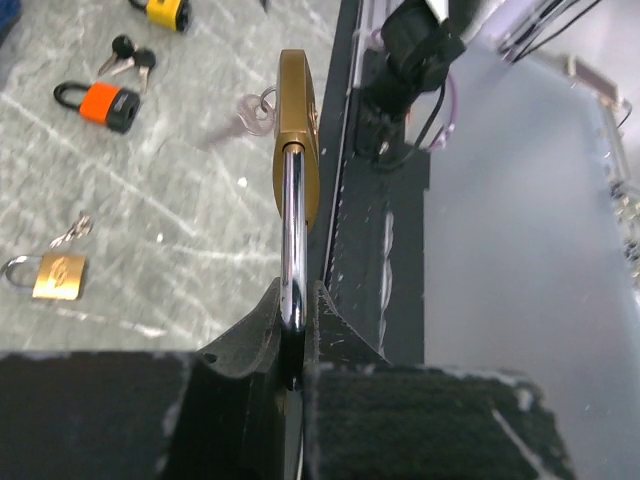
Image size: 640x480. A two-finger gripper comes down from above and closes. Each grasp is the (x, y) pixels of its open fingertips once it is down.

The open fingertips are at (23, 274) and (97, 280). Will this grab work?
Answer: Yes

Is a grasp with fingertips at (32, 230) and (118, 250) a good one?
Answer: No

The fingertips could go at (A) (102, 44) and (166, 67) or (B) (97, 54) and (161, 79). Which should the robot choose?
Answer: A

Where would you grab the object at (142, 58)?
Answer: [[98, 52], [166, 55]]

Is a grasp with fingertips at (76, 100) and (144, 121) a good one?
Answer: Yes

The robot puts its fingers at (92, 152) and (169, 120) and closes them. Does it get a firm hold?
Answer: No

